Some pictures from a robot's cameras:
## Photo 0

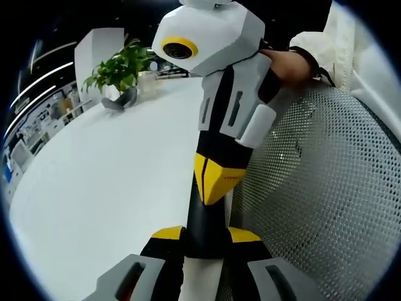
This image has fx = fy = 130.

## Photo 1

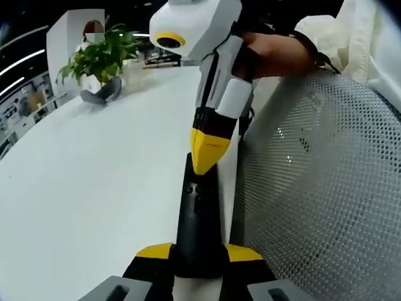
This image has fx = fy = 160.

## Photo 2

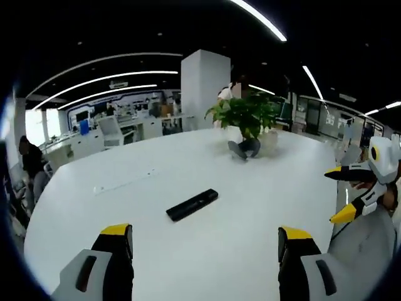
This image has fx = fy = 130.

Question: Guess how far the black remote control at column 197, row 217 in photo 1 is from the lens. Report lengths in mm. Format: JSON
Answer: {"estimate_mm": 126}

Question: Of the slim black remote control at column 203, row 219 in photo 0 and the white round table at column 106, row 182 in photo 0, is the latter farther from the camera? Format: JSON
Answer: {"estimate": true}

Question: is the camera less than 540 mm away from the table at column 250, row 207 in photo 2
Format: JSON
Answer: {"estimate": true}

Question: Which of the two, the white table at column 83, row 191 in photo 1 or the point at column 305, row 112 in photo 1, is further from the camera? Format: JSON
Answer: {"estimate": "white table at column 83, row 191 in photo 1"}

